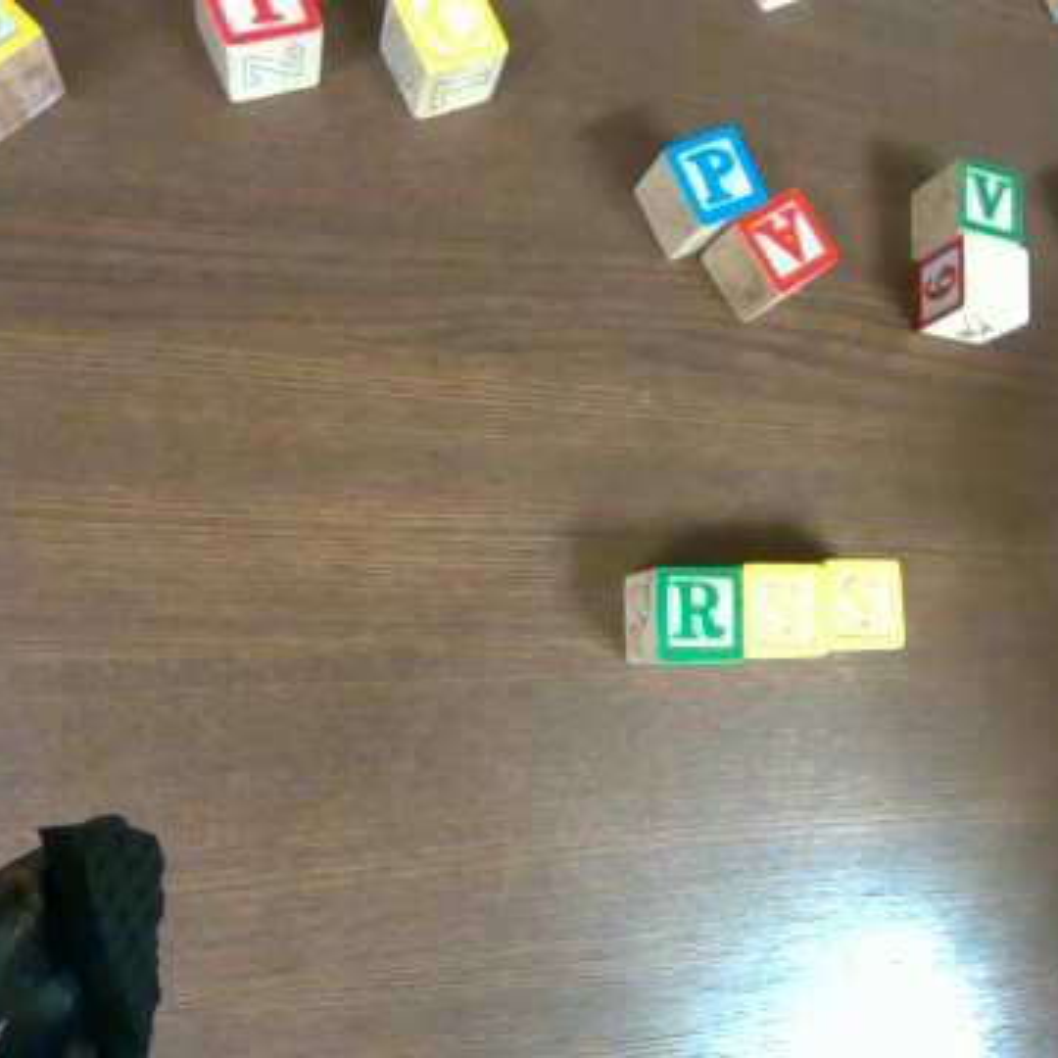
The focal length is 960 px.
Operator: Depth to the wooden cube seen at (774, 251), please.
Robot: 0.334 m
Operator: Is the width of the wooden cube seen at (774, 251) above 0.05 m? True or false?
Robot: false
